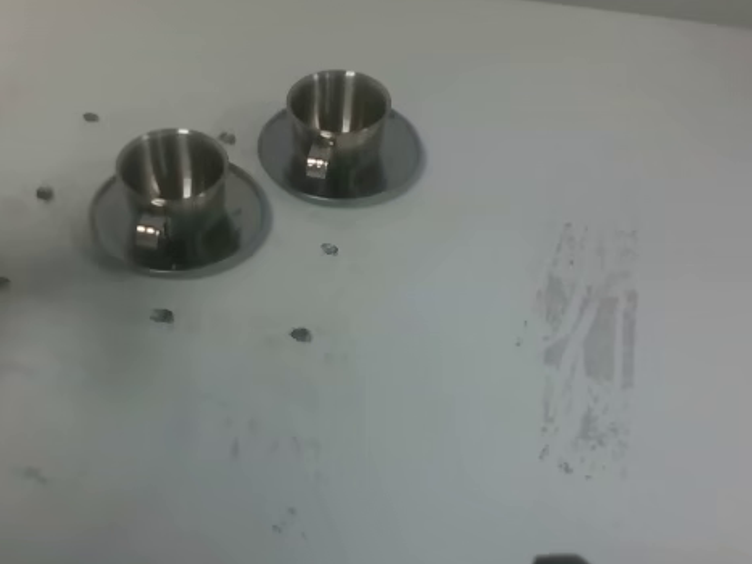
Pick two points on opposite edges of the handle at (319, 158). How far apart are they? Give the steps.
Actual span ≈ 2.2 cm
Opposite edges: (314, 178), (324, 139)
Span in pixels = √((324 − 314)² + (178 − 139)²) = 40 px
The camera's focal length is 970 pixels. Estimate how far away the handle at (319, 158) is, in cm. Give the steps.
Distance from the camera = focal length × actual span ÷ span in pixels = 970 × 2.2 ÷ 40 = 53.4 cm
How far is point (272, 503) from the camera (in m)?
0.411
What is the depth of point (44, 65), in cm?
62.3
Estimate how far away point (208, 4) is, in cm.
67.6
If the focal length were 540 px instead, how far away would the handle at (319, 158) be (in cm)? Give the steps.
Distance from the camera = focal length × actual span ÷ span in pixels = 540 × 2.2 ÷ 40 = 29.7 cm
